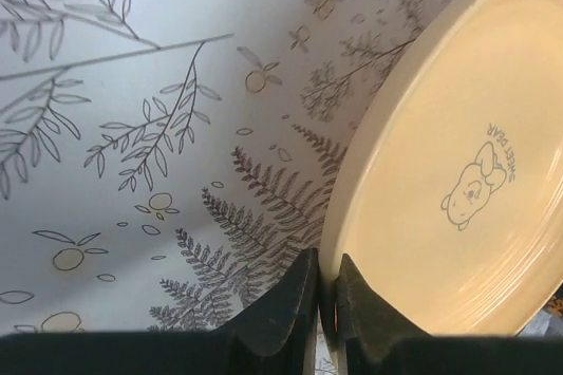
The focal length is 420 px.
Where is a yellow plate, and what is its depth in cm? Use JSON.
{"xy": [496, 146], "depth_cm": 17.8}
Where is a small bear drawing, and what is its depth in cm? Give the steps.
Position in the image: (482, 177)
Edge pixels: (449, 217), (497, 159)
Size in pixels = sqrt((497 - 449)**2 + (217 - 159)**2) = 75 px
True size ~ 3.3 cm
Depth = focal length * true size / size in pixels = 420 * 3.3 / 75 = 18.5 cm
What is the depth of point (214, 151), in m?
0.153
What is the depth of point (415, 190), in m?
0.159
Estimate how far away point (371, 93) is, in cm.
19.6
